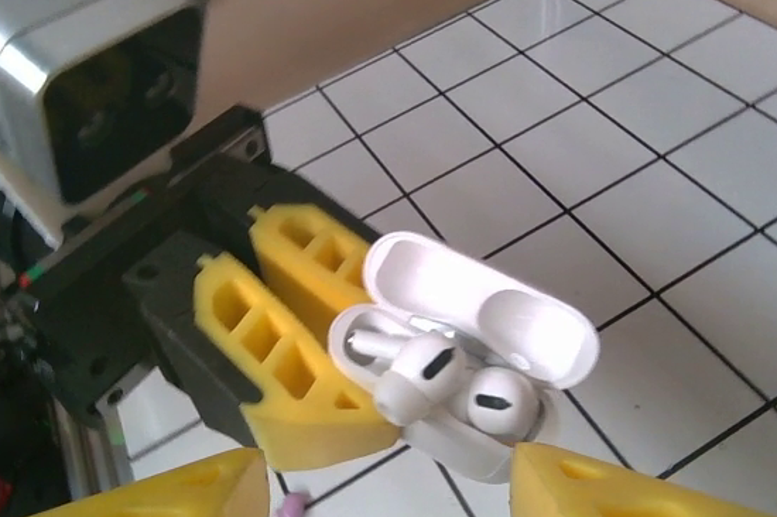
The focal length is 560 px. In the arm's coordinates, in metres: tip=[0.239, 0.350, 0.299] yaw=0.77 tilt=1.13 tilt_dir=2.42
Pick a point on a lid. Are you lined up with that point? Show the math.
Lid: pixel (416, 277)
Where the gripper would land if it went straight down: below the image
Gap right in the image ≈ 0.005 m
Gap up in the image ≈ 0.055 m
Image right, in the arm's axes = (cos(yaw), sin(yaw)) = (cos(0.77), sin(0.77)) = (0.718, 0.696)
Image up, in the arm's axes = (-sin(yaw), cos(yaw)) = (-0.696, 0.718)
Move = gap right * image right + gap up * image up = 0.005 * (0.718, 0.696) + 0.055 * (-0.696, 0.718) = (-0.035, 0.043) m
Target = tip + move = (0.239, 0.350) + (-0.035, 0.043) = (0.204, 0.393) m
Distance to move = sqrt((-0.035)^2 + 0.043^2) = 0.055 m
Lined up (within 0.02 m)? 0.055 >= 0.02, so no
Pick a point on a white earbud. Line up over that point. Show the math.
White earbud: pixel (505, 404)
Where the gripper would land if it went straight down: below the image
Gap right in the image ≈ 0.022 m
Gap up in the image ≈ 0.022 m
Image right, in the arm's axes = (cos(yaw), sin(yaw)) = (cos(0.77), sin(0.77)) = (0.718, 0.696)
Image up, in the arm's axes = (-sin(yaw), cos(yaw)) = (-0.696, 0.718)
Move = gap right * image right + gap up * image up = 0.022 * (0.718, 0.696) + 0.022 * (-0.696, 0.718) = (0.000, 0.031) m
Target = tip + move = (0.239, 0.350) + (0.000, 0.031) = (0.239, 0.381) m
Distance to move = sqrt(0.000^2 + 0.031^2) = 0.031 m
Lined up before the move (within 0.02 m)? 0.031 >= 0.02, so no
